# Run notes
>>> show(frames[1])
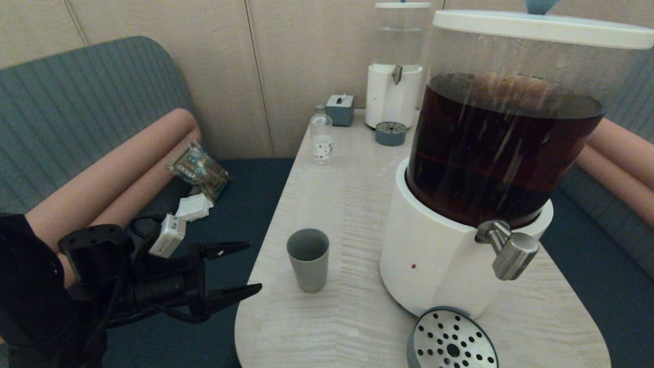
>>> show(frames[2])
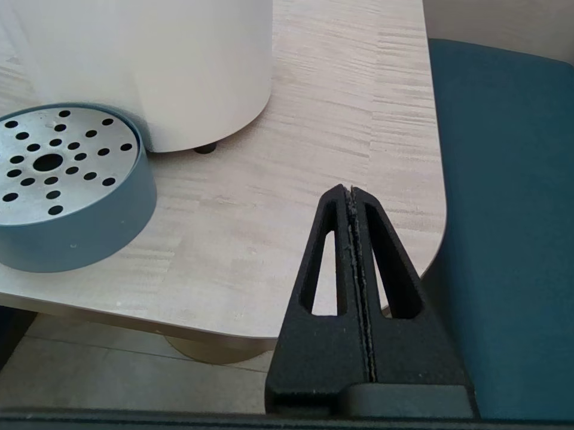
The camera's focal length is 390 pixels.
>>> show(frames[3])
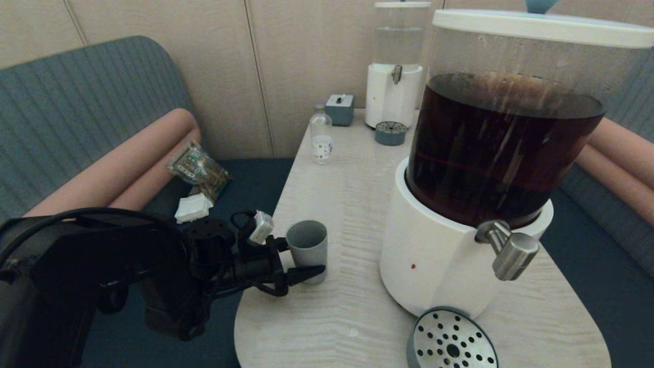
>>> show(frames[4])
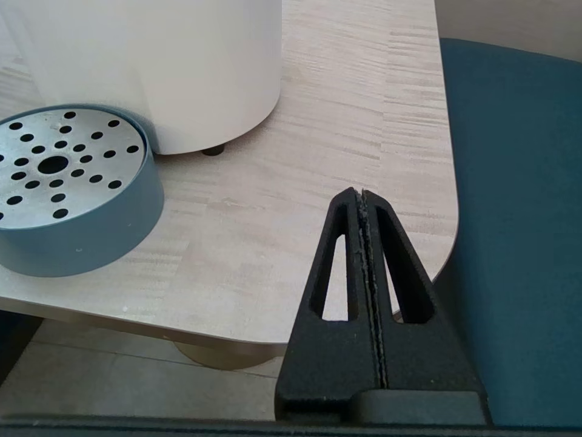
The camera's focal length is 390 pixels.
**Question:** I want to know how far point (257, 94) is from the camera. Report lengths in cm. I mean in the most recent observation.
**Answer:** about 32.8 cm

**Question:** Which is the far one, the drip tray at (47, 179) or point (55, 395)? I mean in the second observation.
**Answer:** point (55, 395)

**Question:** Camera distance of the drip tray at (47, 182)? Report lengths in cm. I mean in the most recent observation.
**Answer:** about 25.2 cm

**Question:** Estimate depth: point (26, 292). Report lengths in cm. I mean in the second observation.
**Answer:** about 25.0 cm

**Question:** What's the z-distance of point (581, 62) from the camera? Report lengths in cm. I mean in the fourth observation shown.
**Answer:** about 92.5 cm

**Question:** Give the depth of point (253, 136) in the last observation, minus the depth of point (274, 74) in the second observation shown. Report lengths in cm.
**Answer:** -6.9 cm

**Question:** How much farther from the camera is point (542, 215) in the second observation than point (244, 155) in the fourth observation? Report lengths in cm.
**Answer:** 26.0 cm

